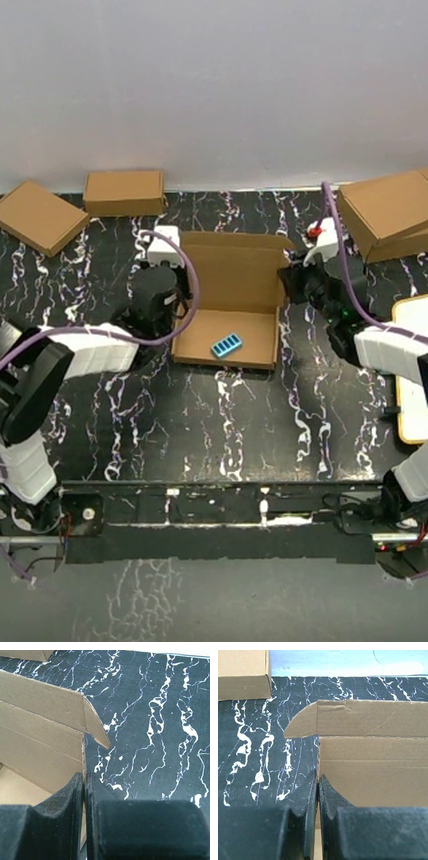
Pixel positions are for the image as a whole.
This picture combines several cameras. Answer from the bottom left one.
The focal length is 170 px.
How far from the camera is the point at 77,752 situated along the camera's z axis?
15.4 centimetres

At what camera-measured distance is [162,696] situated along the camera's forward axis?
325 mm

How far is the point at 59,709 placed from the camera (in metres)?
0.13

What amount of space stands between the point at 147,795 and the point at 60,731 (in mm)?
166

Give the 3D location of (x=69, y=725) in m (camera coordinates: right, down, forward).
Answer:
(-0.028, -0.024, 0.137)

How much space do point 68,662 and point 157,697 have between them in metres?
0.22

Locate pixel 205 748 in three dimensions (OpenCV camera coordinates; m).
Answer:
(0.155, -0.010, 0.274)

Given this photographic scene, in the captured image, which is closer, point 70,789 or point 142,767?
point 70,789

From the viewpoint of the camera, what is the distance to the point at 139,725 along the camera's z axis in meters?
0.30

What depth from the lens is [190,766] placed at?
0.867 ft

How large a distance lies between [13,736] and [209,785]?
10.47 inches

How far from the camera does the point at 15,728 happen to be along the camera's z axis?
174mm

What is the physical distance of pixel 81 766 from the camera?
16.6 centimetres

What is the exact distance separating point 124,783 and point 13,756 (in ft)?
0.54

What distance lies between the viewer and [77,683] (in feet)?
1.20

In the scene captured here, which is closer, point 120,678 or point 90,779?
point 90,779

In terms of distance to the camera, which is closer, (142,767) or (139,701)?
(142,767)
